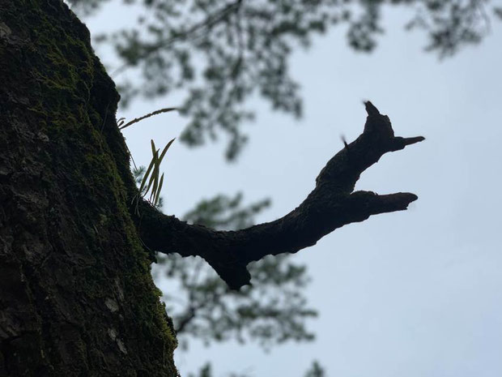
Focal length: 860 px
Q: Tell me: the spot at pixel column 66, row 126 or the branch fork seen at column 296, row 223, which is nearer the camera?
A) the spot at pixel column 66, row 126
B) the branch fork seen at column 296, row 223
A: A) the spot at pixel column 66, row 126
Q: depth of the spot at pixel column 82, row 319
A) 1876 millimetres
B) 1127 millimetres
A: B) 1127 millimetres
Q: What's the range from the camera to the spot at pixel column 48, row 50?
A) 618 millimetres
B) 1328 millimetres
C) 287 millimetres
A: B) 1328 millimetres
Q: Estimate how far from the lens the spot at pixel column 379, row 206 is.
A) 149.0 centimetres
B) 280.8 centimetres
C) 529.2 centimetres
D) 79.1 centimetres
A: A) 149.0 centimetres
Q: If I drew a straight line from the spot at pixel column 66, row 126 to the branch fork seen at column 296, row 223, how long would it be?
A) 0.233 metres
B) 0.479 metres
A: B) 0.479 metres
